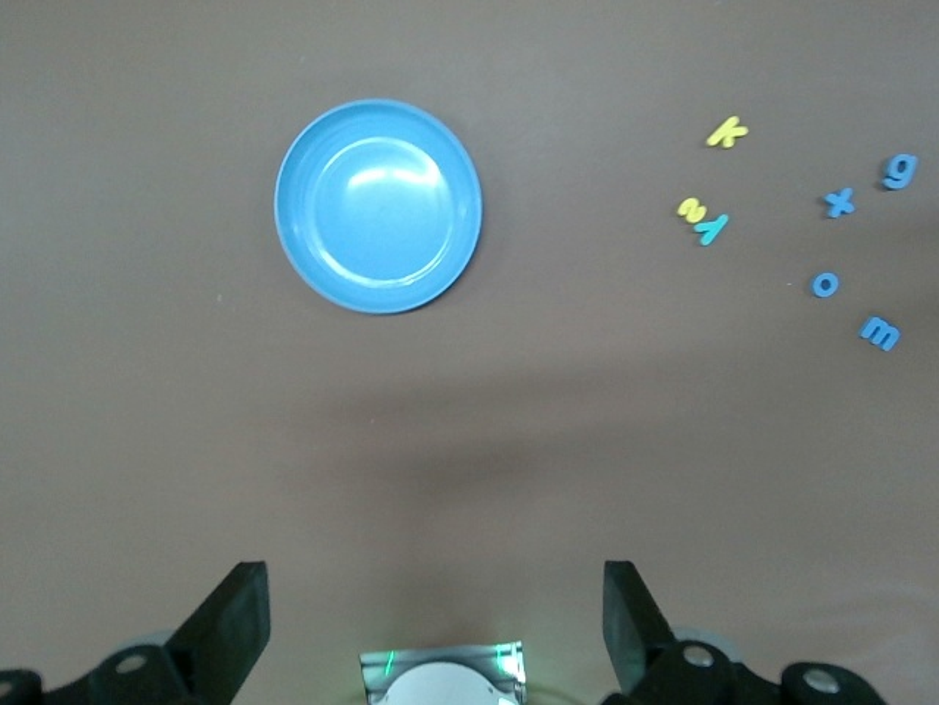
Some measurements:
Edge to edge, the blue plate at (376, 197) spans 0.198 m.
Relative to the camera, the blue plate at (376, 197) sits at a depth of 0.557 m.
